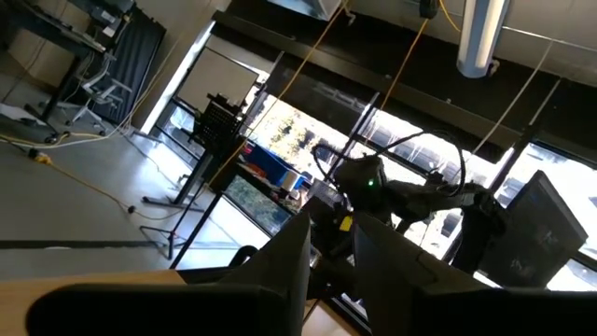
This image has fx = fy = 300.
distance camera pixel [266, 240]
3.68 m.

What's the spatial distance between pixel [70, 160] and pixel [7, 241]?
1.41 m.

is pixel [151, 111] nearer to camera compared to pixel [74, 35]
Reply YES or NO.
NO.

Pixel [311, 20] or pixel [70, 160]: which one is farther away from the camera?
Pixel [311, 20].

How far apart are pixel [151, 111] and pixel [311, 20] in real space, point to point?
2.55 m.

